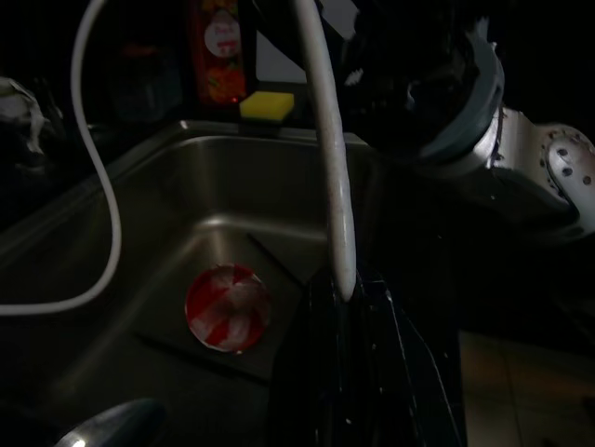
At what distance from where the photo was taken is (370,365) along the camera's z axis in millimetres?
68

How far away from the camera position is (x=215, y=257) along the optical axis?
67.2 centimetres

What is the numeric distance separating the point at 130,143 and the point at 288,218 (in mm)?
296

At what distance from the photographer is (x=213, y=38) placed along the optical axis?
64.9 cm

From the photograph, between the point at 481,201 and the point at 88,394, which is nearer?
the point at 481,201

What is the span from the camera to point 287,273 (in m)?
0.644

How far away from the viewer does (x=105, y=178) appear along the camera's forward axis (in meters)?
0.497

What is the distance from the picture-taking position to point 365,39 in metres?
0.152

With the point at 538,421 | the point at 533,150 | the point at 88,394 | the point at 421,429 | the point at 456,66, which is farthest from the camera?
the point at 538,421

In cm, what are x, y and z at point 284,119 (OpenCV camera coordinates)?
(-2.9, -17.5, 63.7)

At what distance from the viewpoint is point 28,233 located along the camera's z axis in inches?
16.67

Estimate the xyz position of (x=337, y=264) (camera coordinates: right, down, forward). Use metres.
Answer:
(0.008, 0.009, 0.083)

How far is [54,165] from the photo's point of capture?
1.602ft

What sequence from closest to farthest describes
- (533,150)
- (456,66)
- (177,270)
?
1. (456,66)
2. (533,150)
3. (177,270)

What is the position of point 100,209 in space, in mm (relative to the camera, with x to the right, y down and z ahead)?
(-271, -17, 504)

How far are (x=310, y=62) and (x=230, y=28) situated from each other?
2.172 feet

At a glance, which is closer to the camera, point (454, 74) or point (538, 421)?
point (454, 74)

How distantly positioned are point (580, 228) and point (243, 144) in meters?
0.535

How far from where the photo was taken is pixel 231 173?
686mm

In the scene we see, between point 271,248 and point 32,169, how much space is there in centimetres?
37.6

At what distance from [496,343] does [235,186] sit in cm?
73.3

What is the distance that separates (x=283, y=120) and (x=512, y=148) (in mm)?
487

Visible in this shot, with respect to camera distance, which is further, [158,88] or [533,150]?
[158,88]
